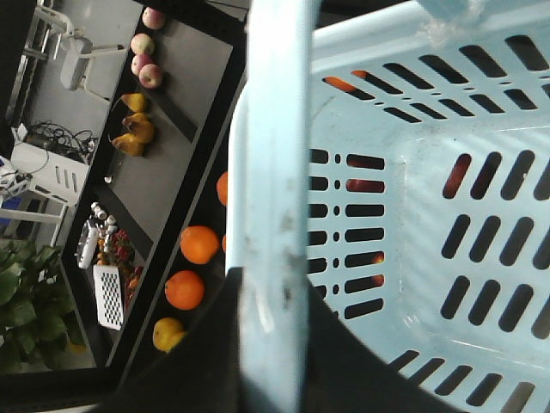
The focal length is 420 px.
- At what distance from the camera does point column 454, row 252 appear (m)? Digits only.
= 0.294
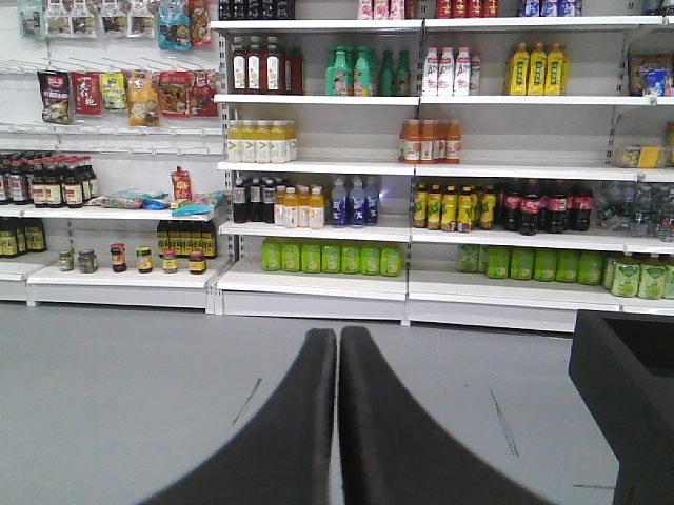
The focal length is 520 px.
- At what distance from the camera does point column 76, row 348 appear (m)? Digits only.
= 2.112
